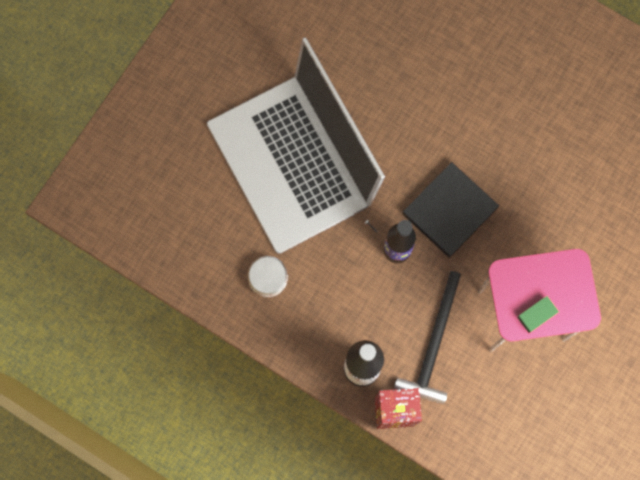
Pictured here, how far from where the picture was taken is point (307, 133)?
9.051 ft

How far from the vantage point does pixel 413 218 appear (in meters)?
2.702

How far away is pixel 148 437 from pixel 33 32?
122.8cm

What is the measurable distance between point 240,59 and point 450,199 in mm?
571

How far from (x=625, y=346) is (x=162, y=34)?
1.237 metres

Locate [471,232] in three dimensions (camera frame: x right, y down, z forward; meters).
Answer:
(0.328, -0.016, 2.697)

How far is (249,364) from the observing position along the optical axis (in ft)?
11.296

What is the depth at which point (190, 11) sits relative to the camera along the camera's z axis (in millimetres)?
2829

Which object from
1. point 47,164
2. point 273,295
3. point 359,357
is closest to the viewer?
point 359,357

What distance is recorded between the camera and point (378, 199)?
2.741 m

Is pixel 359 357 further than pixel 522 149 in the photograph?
No

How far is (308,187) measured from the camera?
8.967 ft

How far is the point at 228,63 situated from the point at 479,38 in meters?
0.571

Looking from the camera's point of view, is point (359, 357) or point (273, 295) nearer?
point (359, 357)

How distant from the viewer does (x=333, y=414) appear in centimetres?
341.6

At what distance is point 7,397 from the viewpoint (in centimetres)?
255.0

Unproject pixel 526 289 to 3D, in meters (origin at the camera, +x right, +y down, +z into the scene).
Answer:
(0.402, 0.096, 2.423)
